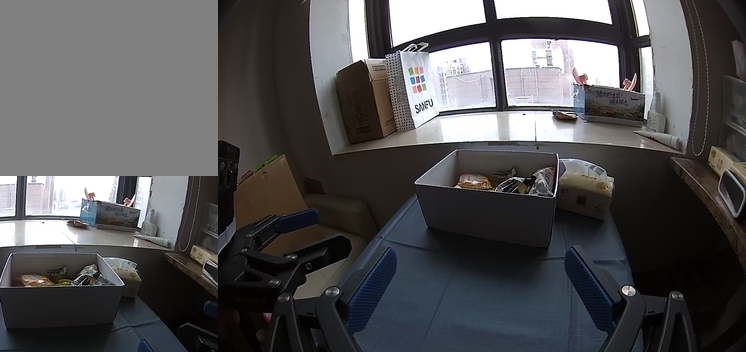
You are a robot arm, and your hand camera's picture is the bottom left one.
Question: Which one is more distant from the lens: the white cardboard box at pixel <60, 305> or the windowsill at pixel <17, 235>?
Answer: windowsill

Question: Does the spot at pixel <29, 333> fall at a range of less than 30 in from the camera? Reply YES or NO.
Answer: YES

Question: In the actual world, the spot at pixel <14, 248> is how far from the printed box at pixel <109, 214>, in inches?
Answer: 23.8

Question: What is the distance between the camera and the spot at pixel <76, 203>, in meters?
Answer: 1.129

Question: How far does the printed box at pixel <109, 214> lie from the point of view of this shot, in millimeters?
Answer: 963

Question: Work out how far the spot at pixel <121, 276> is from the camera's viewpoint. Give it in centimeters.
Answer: 55.5

